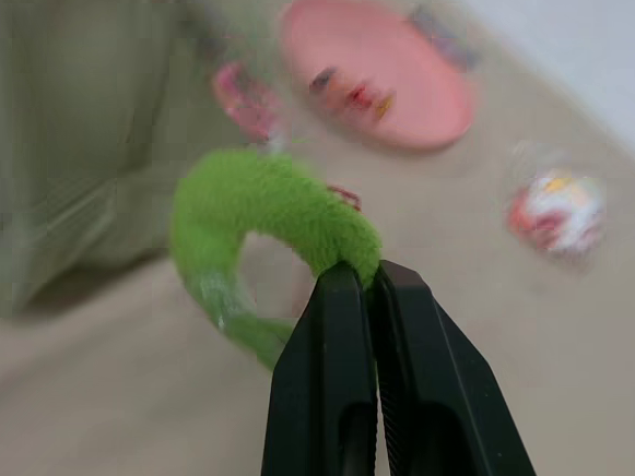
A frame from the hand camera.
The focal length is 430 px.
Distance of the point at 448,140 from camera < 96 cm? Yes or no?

Yes

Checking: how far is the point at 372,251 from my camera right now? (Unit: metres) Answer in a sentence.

From the lens, the point at 372,251 is about 0.088 m away.

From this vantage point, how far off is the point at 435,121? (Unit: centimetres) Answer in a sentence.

Along the camera's viewing axis, the point at 435,121 is 40.6 cm out.

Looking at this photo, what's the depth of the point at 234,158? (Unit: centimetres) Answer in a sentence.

The point at 234,158 appears at a camera distance of 10.3 cm.

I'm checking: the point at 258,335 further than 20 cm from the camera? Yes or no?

No

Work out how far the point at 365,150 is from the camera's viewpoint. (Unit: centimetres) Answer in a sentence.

In this image, the depth of the point at 365,150 is roughly 35.1 cm.

